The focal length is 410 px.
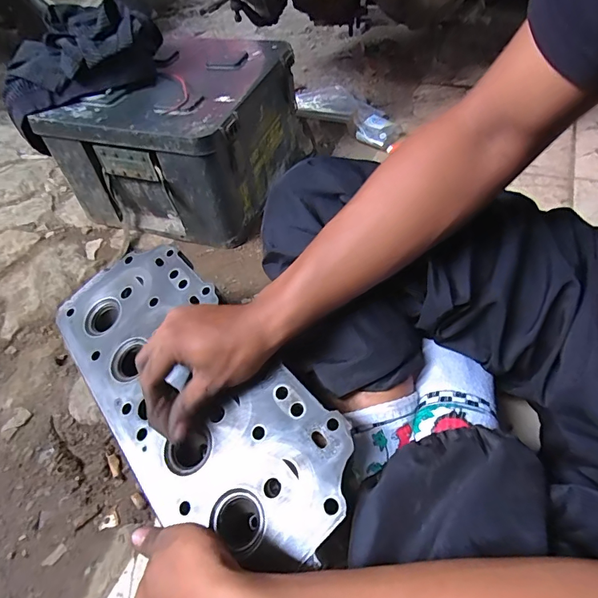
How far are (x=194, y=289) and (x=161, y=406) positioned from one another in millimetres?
151

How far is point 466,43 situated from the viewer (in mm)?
1340

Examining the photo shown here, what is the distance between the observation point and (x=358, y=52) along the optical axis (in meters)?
1.40

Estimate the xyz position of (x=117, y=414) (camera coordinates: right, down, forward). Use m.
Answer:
(-0.188, 0.120, 0.424)

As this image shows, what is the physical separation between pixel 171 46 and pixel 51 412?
29.22 inches

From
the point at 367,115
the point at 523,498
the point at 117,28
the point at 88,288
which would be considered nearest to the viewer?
the point at 523,498

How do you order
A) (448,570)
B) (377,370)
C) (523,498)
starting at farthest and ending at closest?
(377,370) → (523,498) → (448,570)

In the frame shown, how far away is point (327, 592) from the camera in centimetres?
22.2

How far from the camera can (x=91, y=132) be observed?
646 mm

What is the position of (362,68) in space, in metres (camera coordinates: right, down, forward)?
(0.199, -0.722, 1.283)

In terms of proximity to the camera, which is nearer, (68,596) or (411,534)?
(411,534)

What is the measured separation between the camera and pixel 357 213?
13.85 inches

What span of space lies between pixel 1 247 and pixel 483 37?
1.53 meters

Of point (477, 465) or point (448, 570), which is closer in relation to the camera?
point (448, 570)

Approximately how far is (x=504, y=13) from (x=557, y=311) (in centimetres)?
163.2

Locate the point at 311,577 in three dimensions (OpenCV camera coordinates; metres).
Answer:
(0.007, 0.162, 0.239)

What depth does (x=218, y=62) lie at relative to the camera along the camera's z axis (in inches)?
30.40

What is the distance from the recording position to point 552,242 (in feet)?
1.33

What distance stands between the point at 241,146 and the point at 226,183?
65mm

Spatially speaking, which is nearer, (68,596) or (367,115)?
(68,596)

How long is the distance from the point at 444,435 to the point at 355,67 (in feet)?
4.22

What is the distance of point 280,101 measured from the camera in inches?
31.78

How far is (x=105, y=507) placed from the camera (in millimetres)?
468
